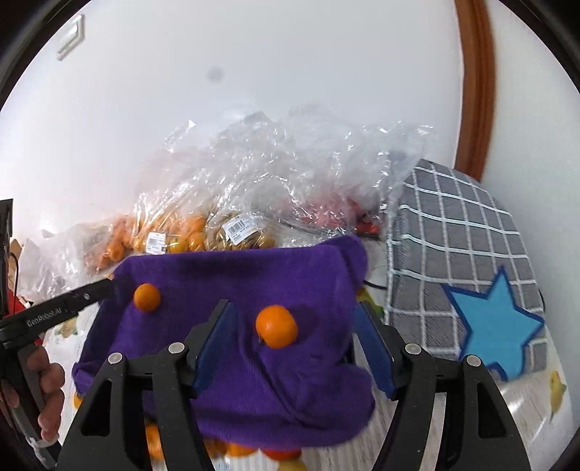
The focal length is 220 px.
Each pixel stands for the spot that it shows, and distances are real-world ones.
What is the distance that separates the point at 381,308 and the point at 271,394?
0.502 ft

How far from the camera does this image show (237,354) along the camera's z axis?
0.207m

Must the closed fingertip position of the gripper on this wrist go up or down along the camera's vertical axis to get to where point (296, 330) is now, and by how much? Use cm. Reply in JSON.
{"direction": "down", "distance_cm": 4.2}

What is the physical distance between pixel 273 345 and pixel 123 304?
9.63 inches

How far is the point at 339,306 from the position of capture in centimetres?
21.5

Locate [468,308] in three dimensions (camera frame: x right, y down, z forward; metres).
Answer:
(0.196, 0.070, 0.187)

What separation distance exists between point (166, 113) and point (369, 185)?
35.4 centimetres

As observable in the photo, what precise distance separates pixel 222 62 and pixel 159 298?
37.4 centimetres

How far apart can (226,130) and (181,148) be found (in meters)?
0.105

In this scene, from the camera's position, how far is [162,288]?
0.280m

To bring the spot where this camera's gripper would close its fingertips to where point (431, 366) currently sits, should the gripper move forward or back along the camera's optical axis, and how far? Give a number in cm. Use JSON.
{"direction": "back", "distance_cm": 7.2}

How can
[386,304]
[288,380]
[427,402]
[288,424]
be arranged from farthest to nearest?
[386,304], [288,380], [288,424], [427,402]

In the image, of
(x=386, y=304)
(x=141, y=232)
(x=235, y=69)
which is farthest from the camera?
(x=141, y=232)

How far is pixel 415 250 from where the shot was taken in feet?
0.754

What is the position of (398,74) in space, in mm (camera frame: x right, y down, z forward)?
(189, -315, 283)

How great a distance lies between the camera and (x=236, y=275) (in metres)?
0.279

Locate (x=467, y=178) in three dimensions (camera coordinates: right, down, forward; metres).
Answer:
(0.293, -0.116, 0.282)

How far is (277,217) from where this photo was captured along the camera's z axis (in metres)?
0.305

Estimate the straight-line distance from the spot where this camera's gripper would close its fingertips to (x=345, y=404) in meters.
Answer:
0.103

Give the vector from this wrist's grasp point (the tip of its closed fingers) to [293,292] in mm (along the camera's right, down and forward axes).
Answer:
(-2, 17, 129)

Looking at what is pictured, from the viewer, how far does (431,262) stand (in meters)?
0.228

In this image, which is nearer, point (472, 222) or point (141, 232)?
point (472, 222)

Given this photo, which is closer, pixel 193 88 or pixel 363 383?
pixel 363 383

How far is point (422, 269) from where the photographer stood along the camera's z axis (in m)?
0.224

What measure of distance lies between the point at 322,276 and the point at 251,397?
15.4 centimetres

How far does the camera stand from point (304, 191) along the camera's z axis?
1.004 feet

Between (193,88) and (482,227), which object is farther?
(193,88)
